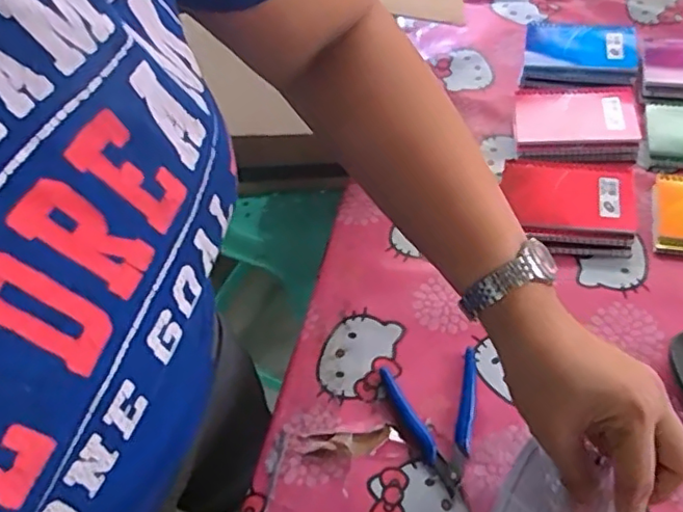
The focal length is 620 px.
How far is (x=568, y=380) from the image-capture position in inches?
12.49

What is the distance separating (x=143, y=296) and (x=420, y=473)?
0.331m

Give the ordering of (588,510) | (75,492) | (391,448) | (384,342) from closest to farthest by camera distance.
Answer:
(75,492) < (588,510) < (391,448) < (384,342)

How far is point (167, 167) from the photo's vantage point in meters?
0.258

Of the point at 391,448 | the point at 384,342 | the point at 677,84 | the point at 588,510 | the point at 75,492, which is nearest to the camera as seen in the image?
the point at 75,492

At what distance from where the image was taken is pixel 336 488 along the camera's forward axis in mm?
514

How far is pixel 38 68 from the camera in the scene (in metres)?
0.208

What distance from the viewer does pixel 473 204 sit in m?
0.358

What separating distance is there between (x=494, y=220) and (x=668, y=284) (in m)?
0.288

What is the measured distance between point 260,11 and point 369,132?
0.090m

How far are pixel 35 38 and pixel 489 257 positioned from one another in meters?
0.241

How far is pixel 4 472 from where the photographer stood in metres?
0.209

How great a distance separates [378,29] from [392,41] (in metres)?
0.010

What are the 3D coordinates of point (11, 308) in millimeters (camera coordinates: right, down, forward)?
(-103, 16, 215)

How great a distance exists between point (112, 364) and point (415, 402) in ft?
1.133

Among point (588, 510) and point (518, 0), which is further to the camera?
point (518, 0)

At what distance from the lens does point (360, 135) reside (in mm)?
373

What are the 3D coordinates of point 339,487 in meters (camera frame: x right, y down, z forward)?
(0.002, 0.186, 0.513)

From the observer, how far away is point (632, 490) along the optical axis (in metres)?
0.310

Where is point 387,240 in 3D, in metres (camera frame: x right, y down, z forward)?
(0.050, -0.016, 0.631)

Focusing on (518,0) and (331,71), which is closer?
(331,71)

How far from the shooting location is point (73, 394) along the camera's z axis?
0.747ft

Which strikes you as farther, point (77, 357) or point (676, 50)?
point (676, 50)
